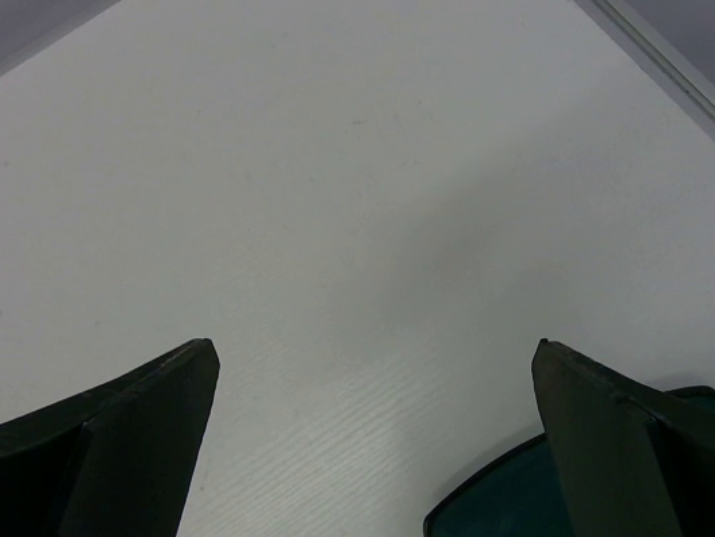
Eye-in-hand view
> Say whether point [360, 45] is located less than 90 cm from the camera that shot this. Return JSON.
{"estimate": true}
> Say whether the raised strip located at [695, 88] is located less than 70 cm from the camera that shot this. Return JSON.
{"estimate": true}
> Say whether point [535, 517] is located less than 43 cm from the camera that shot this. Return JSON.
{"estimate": true}
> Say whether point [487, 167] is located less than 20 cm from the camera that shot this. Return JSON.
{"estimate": false}
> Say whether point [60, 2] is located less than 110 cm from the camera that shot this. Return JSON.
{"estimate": true}
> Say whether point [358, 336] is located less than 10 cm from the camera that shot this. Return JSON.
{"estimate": false}
